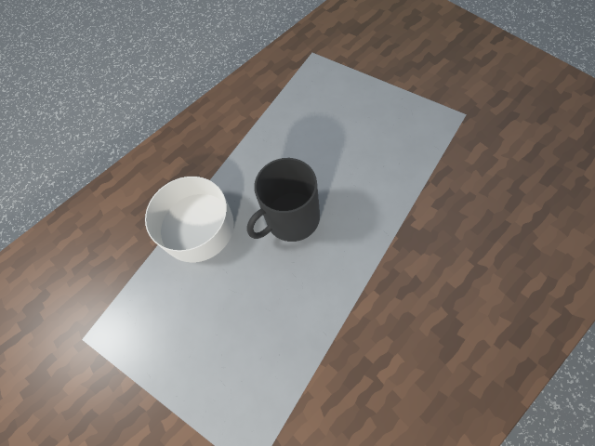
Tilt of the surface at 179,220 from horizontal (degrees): 0°
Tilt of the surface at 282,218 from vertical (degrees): 0°
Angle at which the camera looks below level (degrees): 65°
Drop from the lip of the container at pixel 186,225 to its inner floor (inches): 2.1 inches
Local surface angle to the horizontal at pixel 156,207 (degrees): 88°
